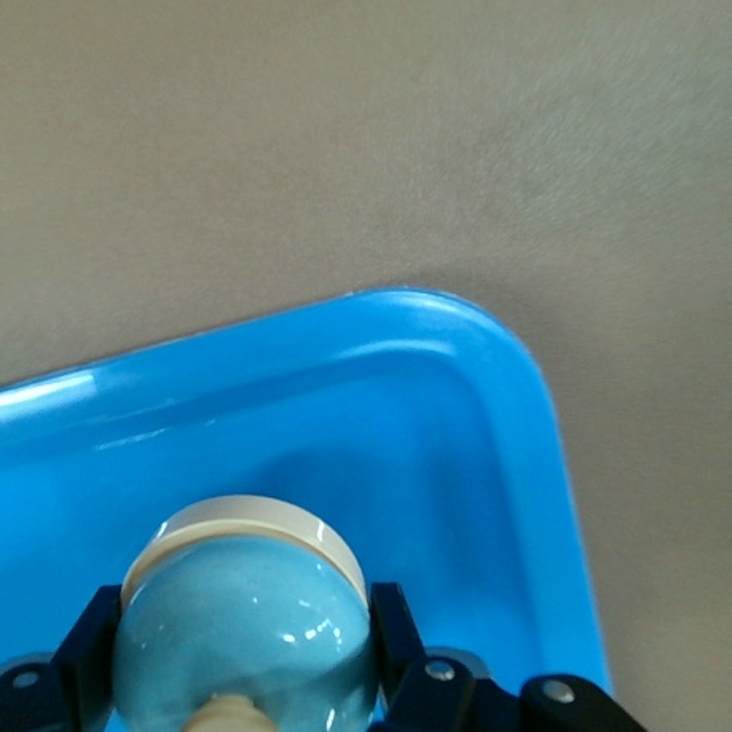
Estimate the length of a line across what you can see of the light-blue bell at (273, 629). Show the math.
Physical size ≈ 5.2 cm
Edges: (118, 629), (370, 629)
Size in the image = 370 − 118 = 252 px
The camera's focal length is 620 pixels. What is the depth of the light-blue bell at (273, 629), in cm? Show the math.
Depth = focal length × physical size ÷ size in the image = 620 × 5.2 ÷ 252 = 12.8 cm
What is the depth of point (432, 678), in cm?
11.0
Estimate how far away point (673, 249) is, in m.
0.162
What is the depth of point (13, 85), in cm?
16.7
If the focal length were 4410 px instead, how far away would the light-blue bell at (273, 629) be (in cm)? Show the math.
Depth = focal length × physical size ÷ size in the image = 4410 × 5.2 ÷ 252 = 91.0 cm
